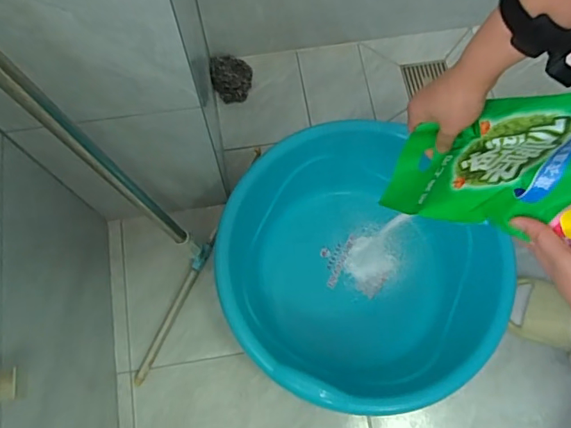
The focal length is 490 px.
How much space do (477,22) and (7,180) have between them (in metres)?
0.972

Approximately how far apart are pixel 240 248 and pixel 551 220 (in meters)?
0.497

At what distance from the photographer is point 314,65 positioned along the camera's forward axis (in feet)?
3.538

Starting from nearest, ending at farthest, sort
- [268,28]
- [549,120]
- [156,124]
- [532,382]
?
[549,120] → [156,124] → [532,382] → [268,28]

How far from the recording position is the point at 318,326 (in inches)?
35.26

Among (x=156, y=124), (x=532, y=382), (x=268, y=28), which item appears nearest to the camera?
(x=156, y=124)

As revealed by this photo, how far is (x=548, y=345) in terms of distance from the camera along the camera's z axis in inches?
35.06

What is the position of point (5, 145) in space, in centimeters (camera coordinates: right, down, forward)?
(-34.6, -8.4, 60.9)

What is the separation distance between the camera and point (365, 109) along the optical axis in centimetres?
106.0

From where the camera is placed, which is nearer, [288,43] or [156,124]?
[156,124]

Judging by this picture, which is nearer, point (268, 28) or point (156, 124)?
point (156, 124)

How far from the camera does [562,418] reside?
85.5cm

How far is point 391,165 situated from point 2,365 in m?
0.672

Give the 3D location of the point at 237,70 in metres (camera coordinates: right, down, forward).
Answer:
(-0.100, -0.297, 1.017)

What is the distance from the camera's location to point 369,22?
103.3 cm

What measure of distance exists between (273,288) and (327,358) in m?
0.159

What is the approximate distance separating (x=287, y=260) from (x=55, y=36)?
0.587m

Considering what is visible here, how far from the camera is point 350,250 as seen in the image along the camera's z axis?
37.30 inches

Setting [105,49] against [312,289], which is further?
[312,289]

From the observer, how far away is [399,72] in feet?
3.548

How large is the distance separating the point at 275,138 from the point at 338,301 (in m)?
0.361

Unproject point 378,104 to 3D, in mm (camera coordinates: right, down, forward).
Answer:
(202, -239, 1063)

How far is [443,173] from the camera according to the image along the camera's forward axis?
21.34 inches
